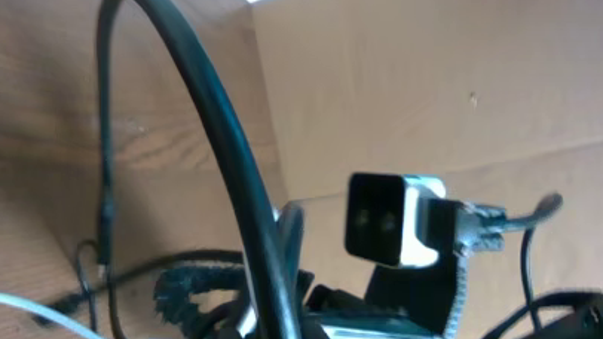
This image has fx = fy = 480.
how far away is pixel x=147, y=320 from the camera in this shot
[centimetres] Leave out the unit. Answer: 47.1
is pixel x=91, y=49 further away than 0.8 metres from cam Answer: no
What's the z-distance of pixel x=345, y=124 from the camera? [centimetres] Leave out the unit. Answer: 88.4
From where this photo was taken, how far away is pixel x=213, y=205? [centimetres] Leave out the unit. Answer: 66.3
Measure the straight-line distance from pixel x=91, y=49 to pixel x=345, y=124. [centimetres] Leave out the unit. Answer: 51.1
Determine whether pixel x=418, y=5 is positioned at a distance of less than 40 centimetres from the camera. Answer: no
